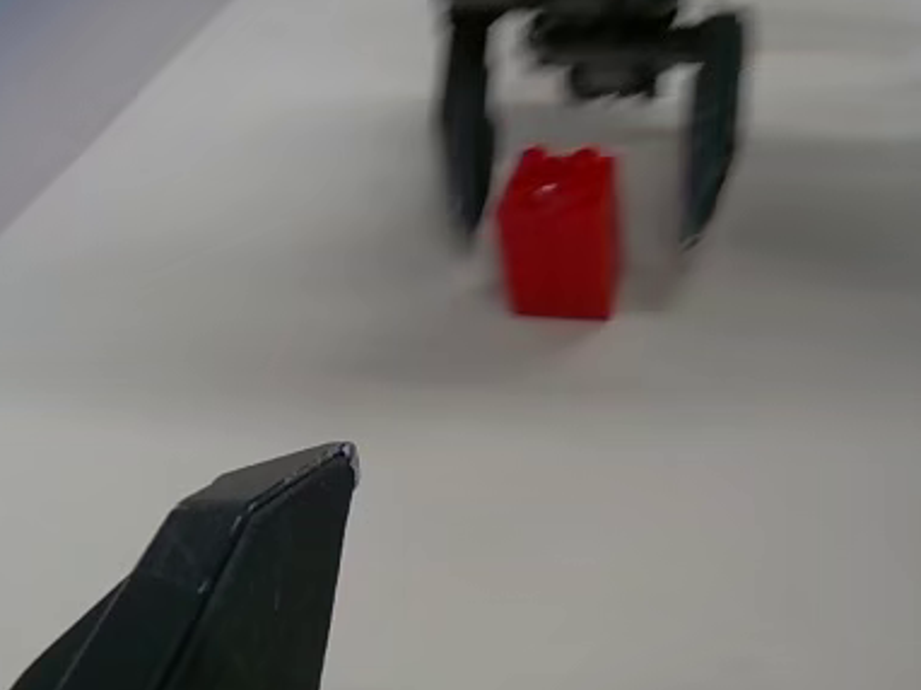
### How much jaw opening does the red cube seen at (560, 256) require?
About 3.2 cm, judging by the image.

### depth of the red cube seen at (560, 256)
Around 26.3 cm.

